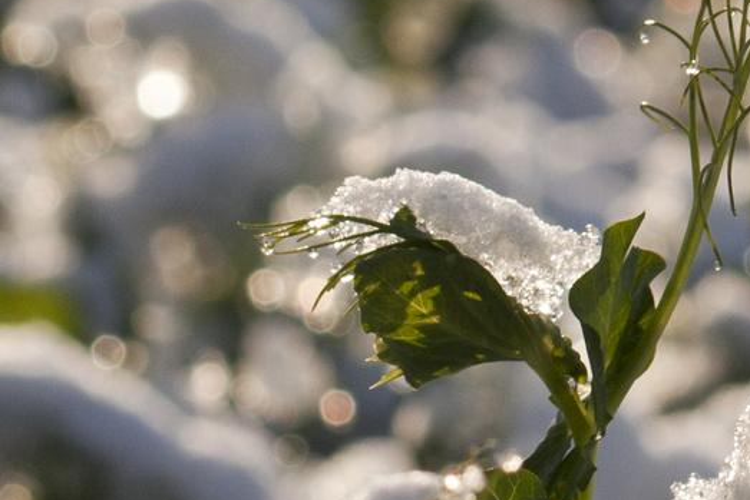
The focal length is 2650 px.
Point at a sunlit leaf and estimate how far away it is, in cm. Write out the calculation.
Pixel: (451, 311)
Endpoints: (353, 268), (582, 377)
Span in the image = √((582 − 353)² + (377 − 268)²) = 254 px
Physical span ≈ 5.1 cm
Distance from the camera = focal length × physical span / span in the image = 2650 × 5.1 / 254 = 53.2 cm
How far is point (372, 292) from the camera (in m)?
0.527
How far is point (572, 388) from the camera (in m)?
0.534
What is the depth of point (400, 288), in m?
0.527
